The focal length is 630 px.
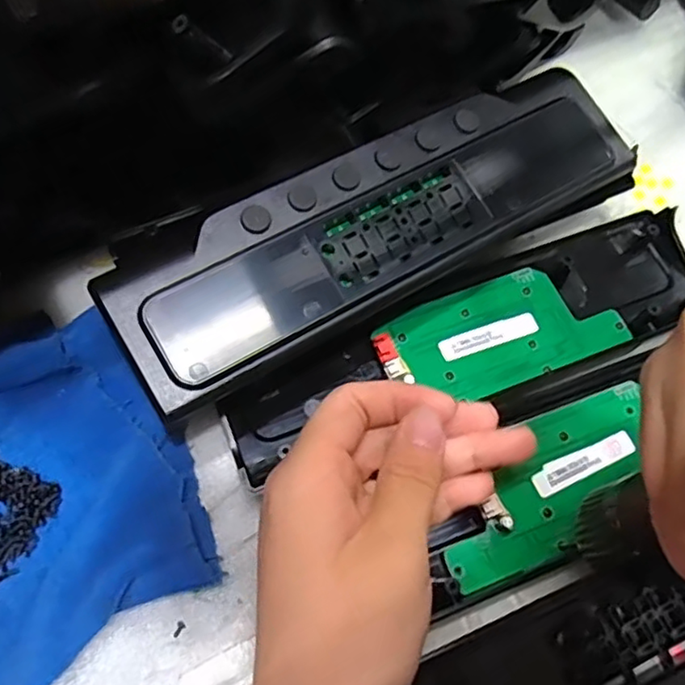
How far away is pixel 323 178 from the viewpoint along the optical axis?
265 mm

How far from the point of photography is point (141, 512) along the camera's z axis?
0.256 metres

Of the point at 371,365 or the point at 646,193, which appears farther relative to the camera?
the point at 646,193

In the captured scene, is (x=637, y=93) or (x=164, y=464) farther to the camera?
(x=637, y=93)

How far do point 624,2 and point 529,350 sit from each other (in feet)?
0.856

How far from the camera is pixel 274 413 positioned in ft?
0.929

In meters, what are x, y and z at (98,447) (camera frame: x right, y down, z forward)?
(-0.104, 0.044, 0.269)

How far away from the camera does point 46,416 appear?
27.3 centimetres

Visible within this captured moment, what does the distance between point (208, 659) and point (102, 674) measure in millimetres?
41

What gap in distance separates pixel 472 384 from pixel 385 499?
107mm

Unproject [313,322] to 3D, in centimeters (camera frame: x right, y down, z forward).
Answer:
(-1.2, -0.8, 25.1)

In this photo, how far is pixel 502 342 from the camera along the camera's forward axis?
0.297 meters

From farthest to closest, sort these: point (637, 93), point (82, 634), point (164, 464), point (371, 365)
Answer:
point (637, 93) → point (371, 365) → point (164, 464) → point (82, 634)

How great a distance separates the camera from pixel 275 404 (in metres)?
0.284

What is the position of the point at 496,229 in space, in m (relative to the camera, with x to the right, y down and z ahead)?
(0.068, -0.049, 0.277)

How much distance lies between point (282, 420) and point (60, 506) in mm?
97

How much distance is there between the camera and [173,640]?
24.4 cm

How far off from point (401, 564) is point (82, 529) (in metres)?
0.139

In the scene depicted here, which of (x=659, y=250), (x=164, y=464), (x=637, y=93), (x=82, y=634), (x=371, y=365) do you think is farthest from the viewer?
(x=637, y=93)

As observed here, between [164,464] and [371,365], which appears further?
[371,365]

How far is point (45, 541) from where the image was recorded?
25.3 cm

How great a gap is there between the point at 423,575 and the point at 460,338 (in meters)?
0.133

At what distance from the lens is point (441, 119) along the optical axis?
0.284 m
